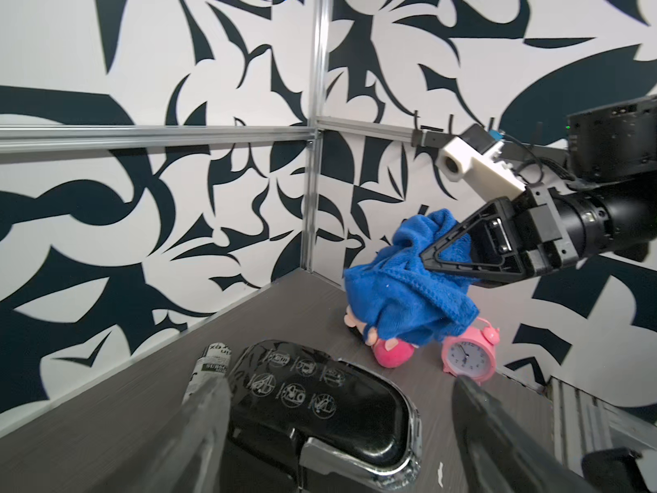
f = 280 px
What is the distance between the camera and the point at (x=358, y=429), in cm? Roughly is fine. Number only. 25
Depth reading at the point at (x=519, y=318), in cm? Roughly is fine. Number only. 63
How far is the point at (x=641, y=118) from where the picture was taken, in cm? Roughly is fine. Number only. 20
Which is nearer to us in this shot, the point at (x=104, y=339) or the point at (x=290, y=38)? point at (x=104, y=339)
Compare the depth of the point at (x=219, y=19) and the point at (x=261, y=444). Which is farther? point at (x=219, y=19)
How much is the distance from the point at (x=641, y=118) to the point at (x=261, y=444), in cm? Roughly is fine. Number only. 40
